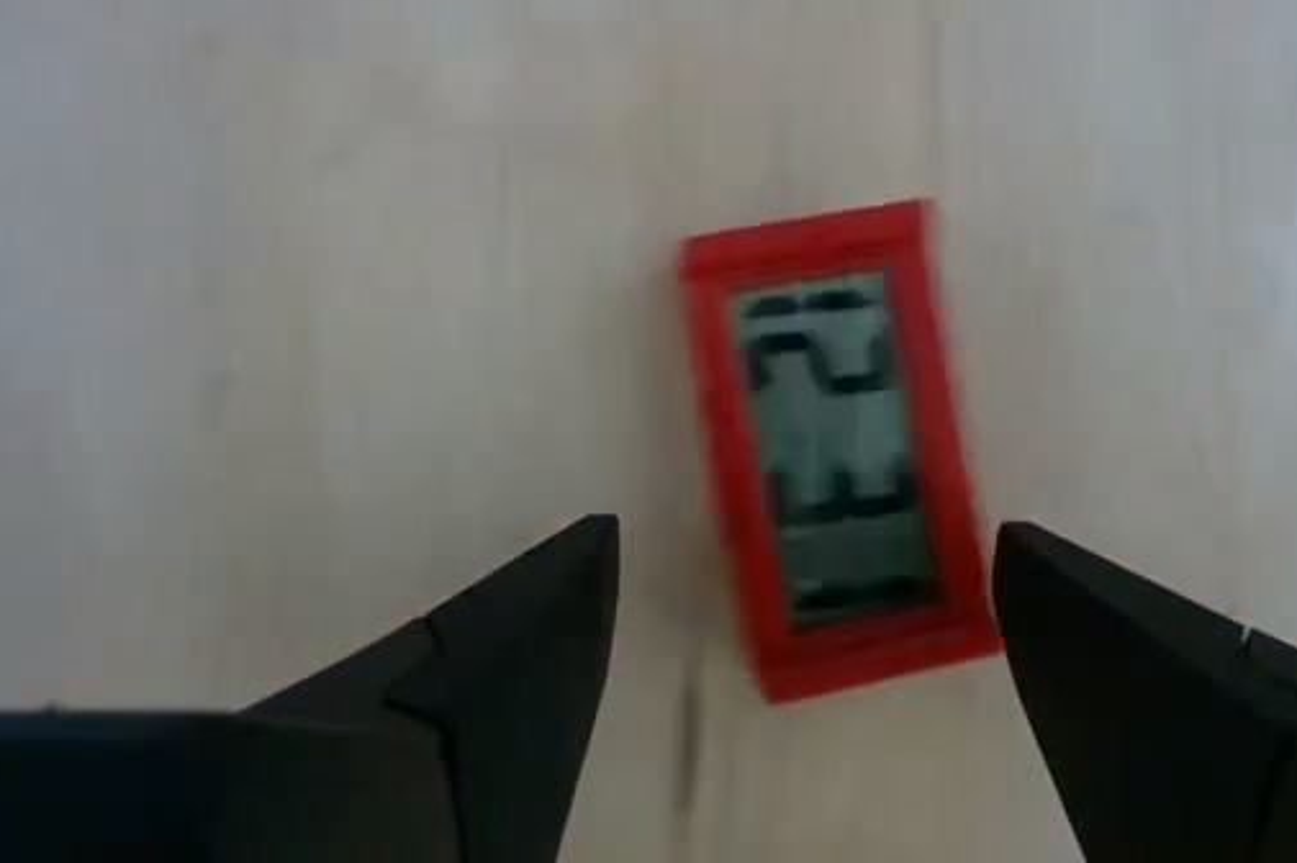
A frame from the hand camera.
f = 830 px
Edge to edge, how wide is the small red digital clock?
1. 0.012 m 2. 0.020 m 3. 0.034 m
3
I'd like the distance from the camera to the small red digital clock.
1. 0.053 m 2. 0.025 m 3. 0.239 m 4. 0.112 m
4
Give me a length estimate for the small red digital clock.
1. 0.062 m 2. 0.036 m
1
